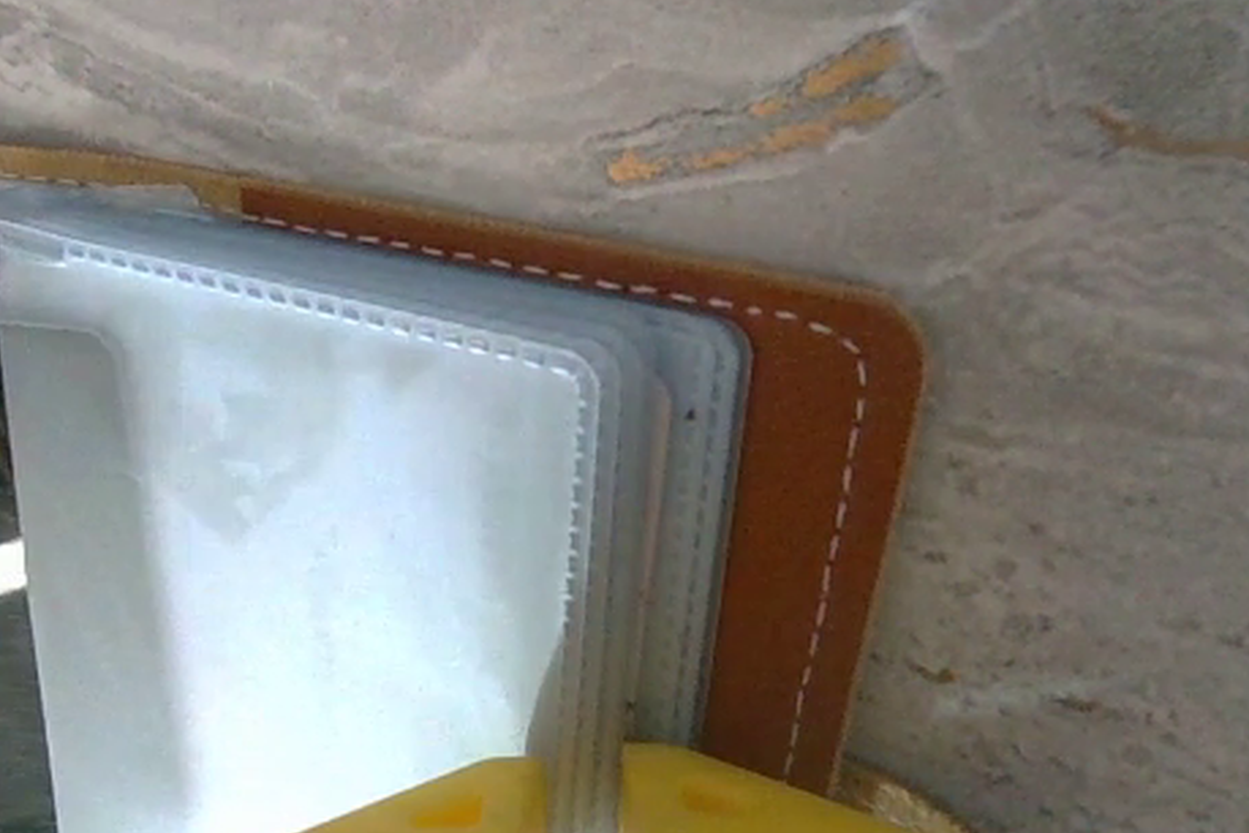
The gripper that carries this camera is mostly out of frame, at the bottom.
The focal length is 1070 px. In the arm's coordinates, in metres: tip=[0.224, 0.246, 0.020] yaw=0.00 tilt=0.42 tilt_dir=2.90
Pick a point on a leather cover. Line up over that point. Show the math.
Leather cover: pixel (814, 483)
Spot straight below the gripper: (584, 801)
Error right in the image ~ 0.017 m
Error up in the image ~ 0.031 m
Image right, in the arm's axes = (cos(yaw), sin(yaw)) = (cos(0.00), sin(0.00)) = (1.000, 0.000)
Image up, in the arm's axes = (-sin(yaw), cos(yaw)) = (0.000, 1.000)
Move = error right * image right + error up * image up = 0.017 * (1.000, 0.000) + 0.031 * (0.000, 1.000) = (0.017, 0.031) m
Target = tip + move = (0.224, 0.246) + (0.017, 0.031) = (0.241, 0.277) m
Distance to move = sqrt(0.017**2 + 0.031**2) = 0.035 m
Lined up before moving (within 0.02 m)? 0.035 >= 0.02, so no
